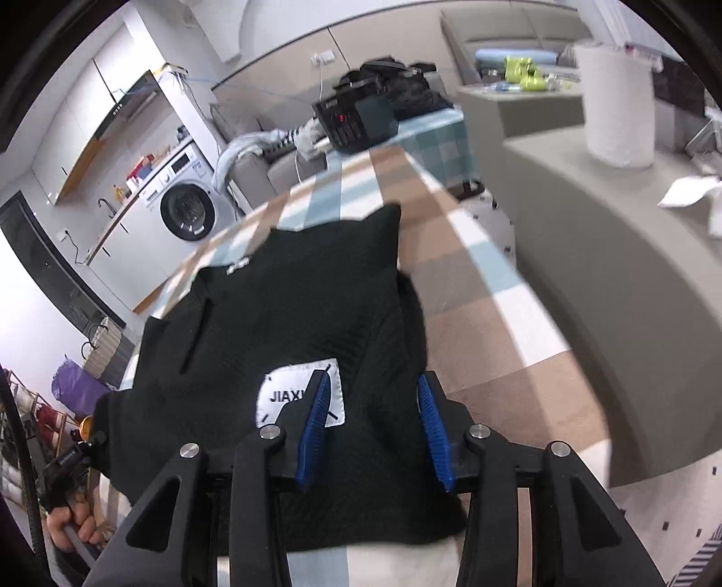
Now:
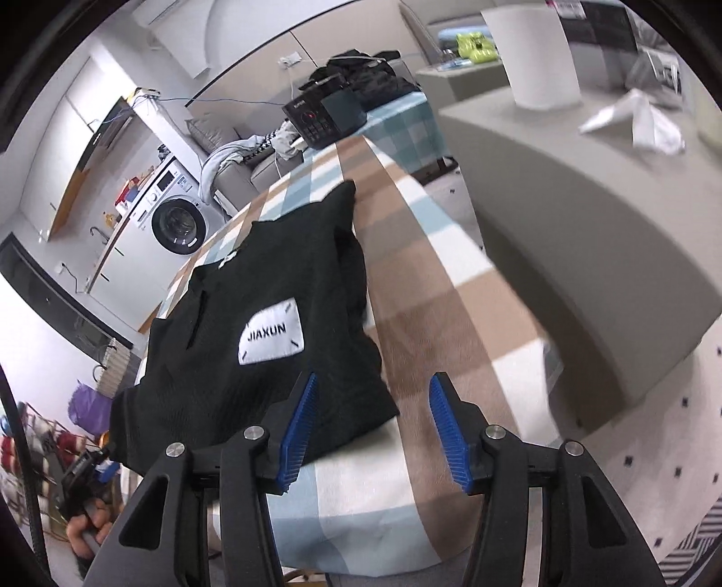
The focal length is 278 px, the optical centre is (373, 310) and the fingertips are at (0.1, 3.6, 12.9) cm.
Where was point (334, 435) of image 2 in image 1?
[379, 524]
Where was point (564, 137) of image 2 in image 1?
[640, 202]
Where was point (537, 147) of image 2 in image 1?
[616, 210]
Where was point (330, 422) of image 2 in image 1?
[377, 509]
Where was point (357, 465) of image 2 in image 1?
[400, 556]
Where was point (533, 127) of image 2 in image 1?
[611, 185]
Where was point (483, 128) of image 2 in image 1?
[556, 174]
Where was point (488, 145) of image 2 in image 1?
[557, 192]
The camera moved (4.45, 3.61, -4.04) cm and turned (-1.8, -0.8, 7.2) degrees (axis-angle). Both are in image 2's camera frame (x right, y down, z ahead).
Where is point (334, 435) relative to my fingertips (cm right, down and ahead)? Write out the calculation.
Same point in image 1: (379, 524)
Lens distortion: too large to triangulate
Depth ≈ 16.3 cm
Right of the camera ≈ -2.5 cm
Down from the camera ≈ 8.0 cm
Offset = (right, down, depth) - fingertips = (-2.5, 8.0, 16.3) - (0.1, 3.6, 12.9) = (-2.6, 4.4, 3.4) cm
Between the fingers? no
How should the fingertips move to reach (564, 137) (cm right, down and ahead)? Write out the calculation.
Same point in image 1: (640, 202)
Lens distortion: too large to triangulate
Depth ≈ 15.6 cm
Right of the camera ≈ 16.0 cm
Down from the camera ≈ -14.5 cm
Offset = (right, down, depth) - fingertips = (16.0, -14.5, 15.6) - (0.1, 3.6, 12.9) = (15.9, -18.1, 2.7) cm
Between the fingers? no
